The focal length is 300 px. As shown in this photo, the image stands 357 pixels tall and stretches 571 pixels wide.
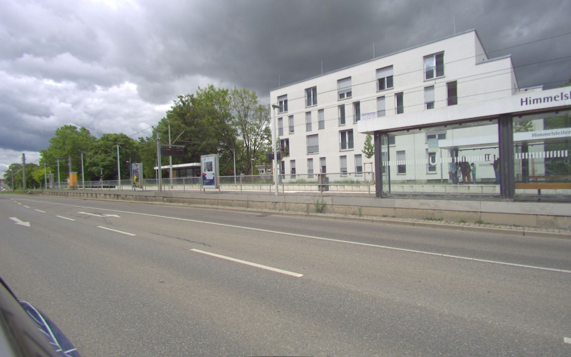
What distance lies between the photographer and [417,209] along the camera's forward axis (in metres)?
9.30

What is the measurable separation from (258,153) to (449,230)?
2278 inches

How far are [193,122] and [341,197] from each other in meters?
37.0

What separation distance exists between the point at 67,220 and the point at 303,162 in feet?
95.0

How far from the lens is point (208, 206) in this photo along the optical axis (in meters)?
16.6

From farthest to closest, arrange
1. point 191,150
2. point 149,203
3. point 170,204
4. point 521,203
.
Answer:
point 191,150 > point 149,203 > point 170,204 > point 521,203

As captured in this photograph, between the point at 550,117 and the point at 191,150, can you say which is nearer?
the point at 550,117

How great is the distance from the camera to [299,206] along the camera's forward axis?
1242 centimetres

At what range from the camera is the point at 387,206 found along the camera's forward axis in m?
9.93

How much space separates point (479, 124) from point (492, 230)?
3.12 meters

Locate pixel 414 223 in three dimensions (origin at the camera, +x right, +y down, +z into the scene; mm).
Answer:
(4082, 1380, 9085)

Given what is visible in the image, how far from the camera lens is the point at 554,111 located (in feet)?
23.9

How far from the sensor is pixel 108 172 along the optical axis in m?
77.6

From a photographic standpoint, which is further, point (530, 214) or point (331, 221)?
point (331, 221)

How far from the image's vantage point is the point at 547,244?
6.62 m

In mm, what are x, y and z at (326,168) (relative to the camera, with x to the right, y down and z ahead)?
(5720, -1114, 37270)

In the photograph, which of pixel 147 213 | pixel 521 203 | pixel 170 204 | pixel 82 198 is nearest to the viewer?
pixel 521 203

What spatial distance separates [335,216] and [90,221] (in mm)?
10797

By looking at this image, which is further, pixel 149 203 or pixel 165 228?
pixel 149 203

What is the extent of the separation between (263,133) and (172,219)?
46.3 metres

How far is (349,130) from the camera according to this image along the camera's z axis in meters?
35.0

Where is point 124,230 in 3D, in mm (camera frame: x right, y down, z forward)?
(-5555, 1812, 10512)

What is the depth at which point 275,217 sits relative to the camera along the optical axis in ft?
41.4
